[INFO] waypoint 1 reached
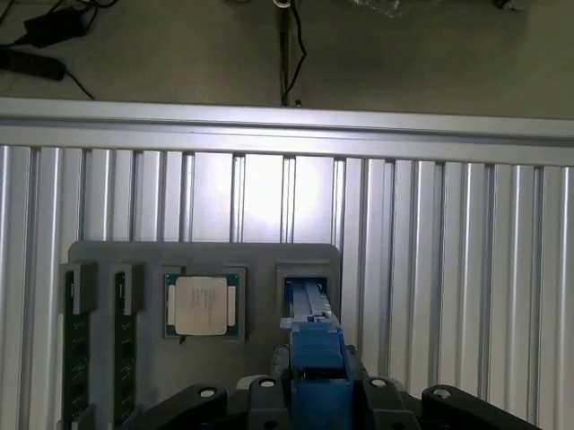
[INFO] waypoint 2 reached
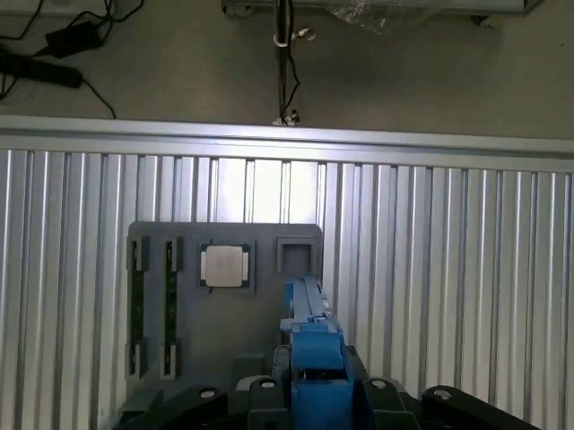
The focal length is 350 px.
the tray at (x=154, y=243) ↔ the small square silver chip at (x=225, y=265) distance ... 3.2 inches
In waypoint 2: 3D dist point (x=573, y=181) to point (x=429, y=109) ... 36.6 inches
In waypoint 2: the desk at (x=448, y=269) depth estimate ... 15.4 inches
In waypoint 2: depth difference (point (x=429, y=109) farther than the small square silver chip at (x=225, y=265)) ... 34.9 inches
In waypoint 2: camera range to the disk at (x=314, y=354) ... 4.3 inches
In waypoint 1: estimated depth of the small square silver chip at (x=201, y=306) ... 9.9 inches
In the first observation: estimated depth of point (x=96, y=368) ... 10.3 inches
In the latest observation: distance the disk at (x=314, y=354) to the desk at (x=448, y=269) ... 13.1 inches
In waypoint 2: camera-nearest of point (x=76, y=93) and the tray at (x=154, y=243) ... The tray at (x=154, y=243)
